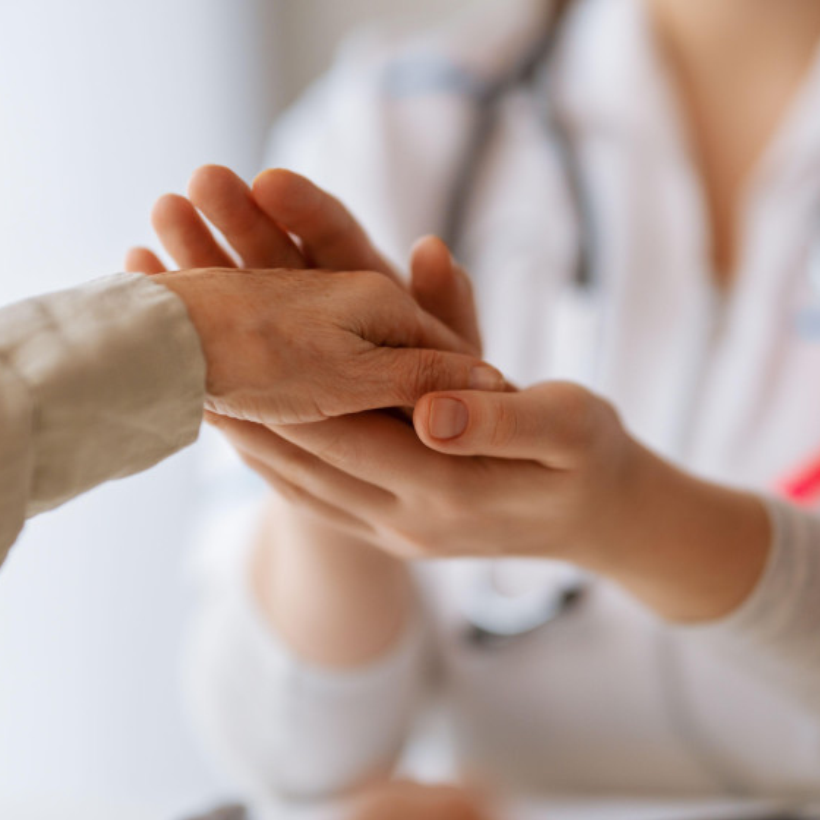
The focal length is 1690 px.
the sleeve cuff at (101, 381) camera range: 0.53 m
